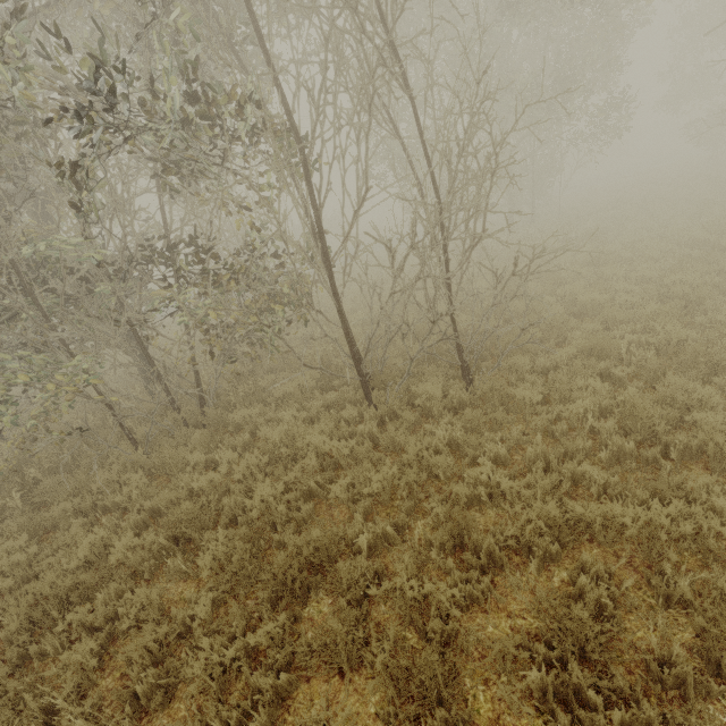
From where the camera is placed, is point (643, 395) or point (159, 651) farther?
point (643, 395)

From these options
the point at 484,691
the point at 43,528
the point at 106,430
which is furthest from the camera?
the point at 106,430

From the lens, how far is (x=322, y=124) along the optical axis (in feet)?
19.6

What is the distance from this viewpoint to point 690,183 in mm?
18828

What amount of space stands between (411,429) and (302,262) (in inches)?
165

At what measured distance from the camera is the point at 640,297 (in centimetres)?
860

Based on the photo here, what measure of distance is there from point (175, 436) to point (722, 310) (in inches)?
457

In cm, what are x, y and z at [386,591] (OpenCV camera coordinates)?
(26, 254, 403)

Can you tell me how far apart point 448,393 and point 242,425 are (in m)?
4.49

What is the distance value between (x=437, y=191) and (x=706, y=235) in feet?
33.3

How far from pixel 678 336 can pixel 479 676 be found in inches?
253

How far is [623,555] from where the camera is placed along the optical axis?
12.4ft

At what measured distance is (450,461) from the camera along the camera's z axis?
206 inches

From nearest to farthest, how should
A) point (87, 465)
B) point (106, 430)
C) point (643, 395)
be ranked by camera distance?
point (643, 395)
point (87, 465)
point (106, 430)

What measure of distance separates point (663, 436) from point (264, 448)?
19.1ft

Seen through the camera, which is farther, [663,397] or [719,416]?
[663,397]

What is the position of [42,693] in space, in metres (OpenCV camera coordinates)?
(-3.37, 3.48, 3.82)

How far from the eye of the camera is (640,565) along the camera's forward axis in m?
3.66

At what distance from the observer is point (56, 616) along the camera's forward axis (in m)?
4.28

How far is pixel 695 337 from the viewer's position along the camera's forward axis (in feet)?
21.7

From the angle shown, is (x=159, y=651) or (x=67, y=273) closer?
(x=159, y=651)

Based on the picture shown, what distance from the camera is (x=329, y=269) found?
597cm

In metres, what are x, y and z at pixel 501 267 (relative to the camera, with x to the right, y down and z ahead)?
(5.06, -3.49, 13.22)
